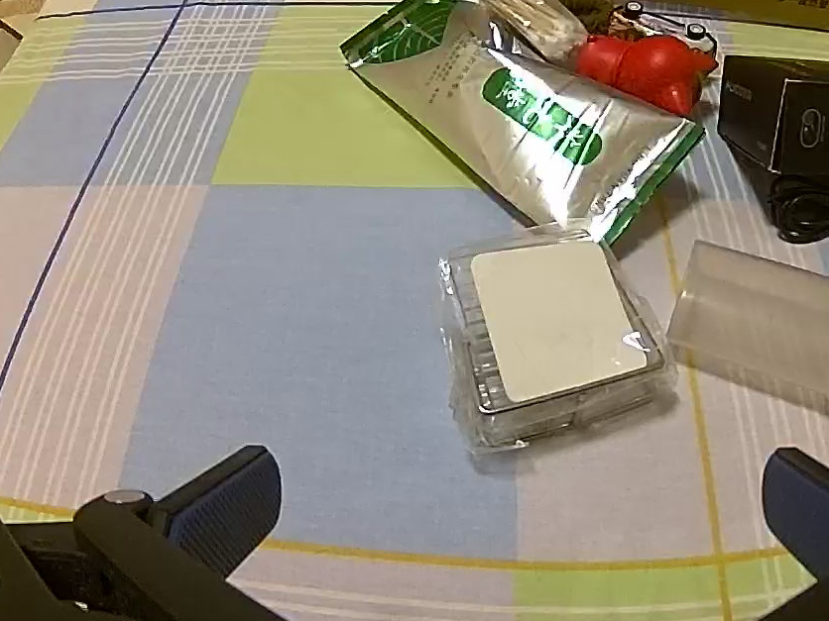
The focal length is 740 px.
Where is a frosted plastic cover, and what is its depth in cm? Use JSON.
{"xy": [763, 321], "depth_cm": 28.6}
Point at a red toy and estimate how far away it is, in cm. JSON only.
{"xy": [644, 68], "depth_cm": 35.2}
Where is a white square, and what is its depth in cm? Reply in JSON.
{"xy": [559, 336], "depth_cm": 25.0}
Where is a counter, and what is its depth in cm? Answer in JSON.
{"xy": [148, 281], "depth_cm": 29.2}
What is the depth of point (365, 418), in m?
0.263
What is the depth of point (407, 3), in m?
0.387
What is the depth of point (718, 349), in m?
0.280
